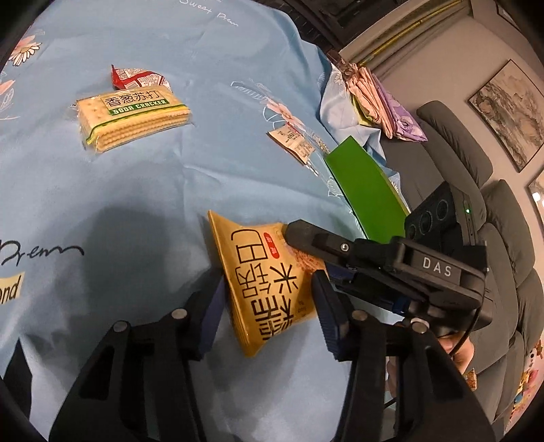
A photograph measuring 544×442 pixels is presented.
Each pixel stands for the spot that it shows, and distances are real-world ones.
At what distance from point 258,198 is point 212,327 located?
4.97 inches

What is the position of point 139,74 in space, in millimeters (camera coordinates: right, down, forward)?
(-143, -159, 147)

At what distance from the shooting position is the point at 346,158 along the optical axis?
341 millimetres

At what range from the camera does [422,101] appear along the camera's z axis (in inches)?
35.42

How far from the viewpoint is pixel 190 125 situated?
0.597 ft

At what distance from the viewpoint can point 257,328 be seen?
100mm

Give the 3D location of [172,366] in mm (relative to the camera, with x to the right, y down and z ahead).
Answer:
(-30, 44, 47)

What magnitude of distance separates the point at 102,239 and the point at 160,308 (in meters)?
0.047

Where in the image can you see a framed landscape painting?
[510, 112]

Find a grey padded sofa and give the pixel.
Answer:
(476,163)

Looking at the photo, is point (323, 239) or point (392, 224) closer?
point (323, 239)

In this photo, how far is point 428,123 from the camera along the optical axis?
794mm

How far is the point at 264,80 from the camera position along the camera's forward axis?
45.8cm

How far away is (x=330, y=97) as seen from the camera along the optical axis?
596 millimetres

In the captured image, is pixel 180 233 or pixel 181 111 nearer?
pixel 180 233

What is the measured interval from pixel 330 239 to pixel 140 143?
0.155 metres

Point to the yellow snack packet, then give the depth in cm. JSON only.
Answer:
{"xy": [269, 282], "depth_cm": 11.2}

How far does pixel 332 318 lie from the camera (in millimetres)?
76

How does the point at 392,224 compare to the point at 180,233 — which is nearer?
the point at 180,233

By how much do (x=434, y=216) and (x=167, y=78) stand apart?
0.337m
